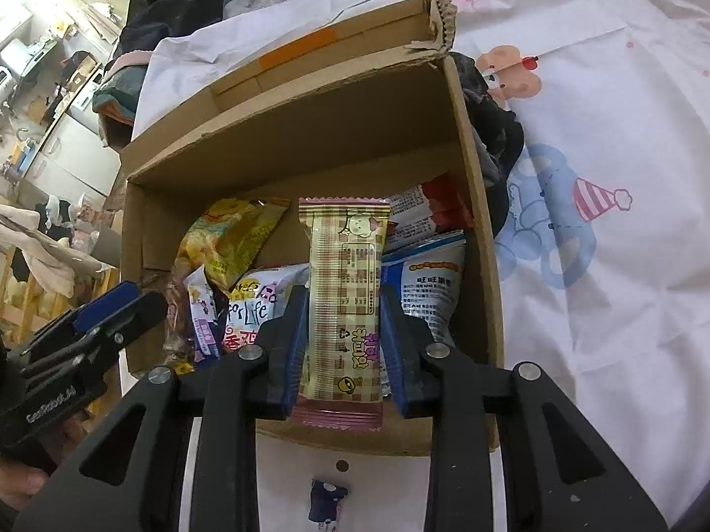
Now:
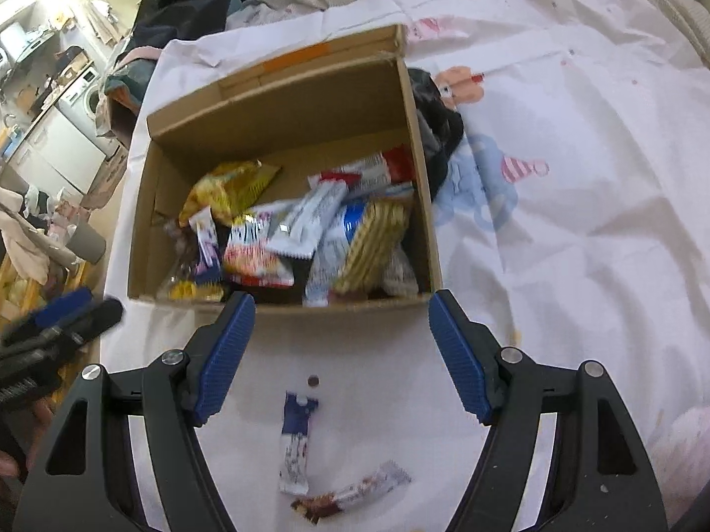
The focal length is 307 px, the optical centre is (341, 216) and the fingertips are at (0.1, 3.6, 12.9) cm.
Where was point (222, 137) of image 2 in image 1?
[215, 167]
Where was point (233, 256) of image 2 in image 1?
[233, 343]
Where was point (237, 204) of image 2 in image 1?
[236, 261]
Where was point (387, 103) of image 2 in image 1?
[427, 113]
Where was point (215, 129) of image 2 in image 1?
[205, 159]
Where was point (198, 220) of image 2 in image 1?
[191, 285]
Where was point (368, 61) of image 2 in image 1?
[403, 61]
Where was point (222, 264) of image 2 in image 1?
[221, 352]
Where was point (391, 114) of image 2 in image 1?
[433, 127]
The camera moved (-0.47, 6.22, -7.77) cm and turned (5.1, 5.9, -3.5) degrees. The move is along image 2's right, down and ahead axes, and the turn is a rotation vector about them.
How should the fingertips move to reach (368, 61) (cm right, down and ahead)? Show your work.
Same point in image 1: (403, 61)
Lens distortion: too large to triangulate
Estimated depth ≈ 21.9 cm
Right of the camera ≈ 2.2 cm
Down from the camera ≈ -12.2 cm
From the fingertips = (right, down, depth) - fingertips = (2.2, -12.2, 21.9) - (0.1, 3.6, 12.9) = (2.1, -15.8, 9.0) cm
Would the fingertips close on that exact spot? no
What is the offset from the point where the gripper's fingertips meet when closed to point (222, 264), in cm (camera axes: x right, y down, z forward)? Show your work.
Same point in image 1: (221, 352)
Lens distortion: too large to triangulate
Estimated depth ≈ 24.6 cm
Right of the camera ≈ -10.1 cm
Down from the camera ≈ 4.1 cm
From the fingertips = (right, down, depth) - fingertips = (-10.1, 4.1, 24.6) - (0.1, 3.6, 12.9) = (-10.2, 0.5, 11.7) cm
Would the fingertips close on that exact spot? no
